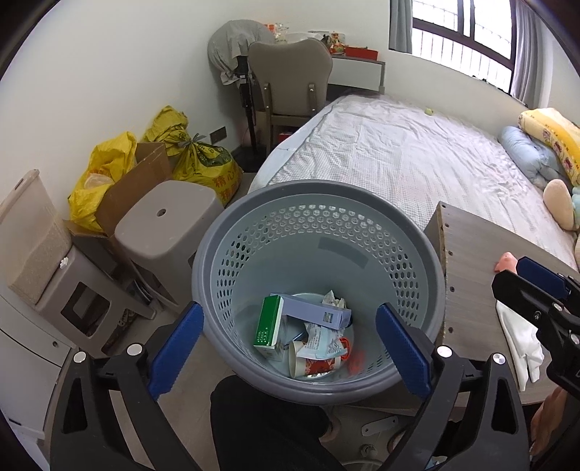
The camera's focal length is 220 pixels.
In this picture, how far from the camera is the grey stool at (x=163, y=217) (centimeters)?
~53.5 centimetres

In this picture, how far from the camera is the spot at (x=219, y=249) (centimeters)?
~24.3 centimetres

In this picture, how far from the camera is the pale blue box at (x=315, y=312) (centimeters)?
~35.9 centimetres

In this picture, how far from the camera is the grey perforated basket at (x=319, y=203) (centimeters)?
~31.3 centimetres

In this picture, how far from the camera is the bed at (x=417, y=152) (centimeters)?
~62.8 centimetres

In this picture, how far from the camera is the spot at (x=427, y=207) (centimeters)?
~44.2 centimetres

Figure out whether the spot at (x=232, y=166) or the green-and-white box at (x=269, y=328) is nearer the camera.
The green-and-white box at (x=269, y=328)

